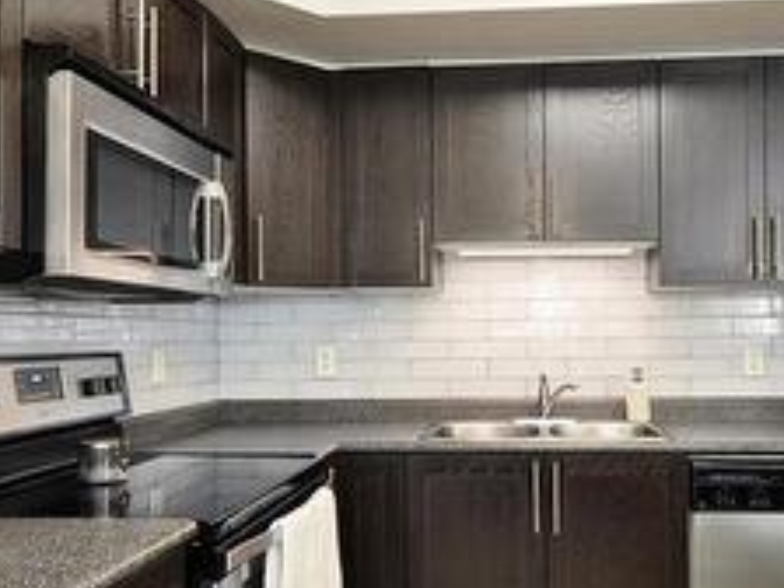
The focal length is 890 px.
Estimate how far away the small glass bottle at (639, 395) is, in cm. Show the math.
Endpoints: (635, 366), (639, 424)
Physical size ≈ 20.6 cm
Apparent size = sqrt((639 - 635)^2 + (424 - 366)^2) = 58 px
Depth = focal length * physical size / apparent size = 890 * 20.6 / 58 = 316.1 cm
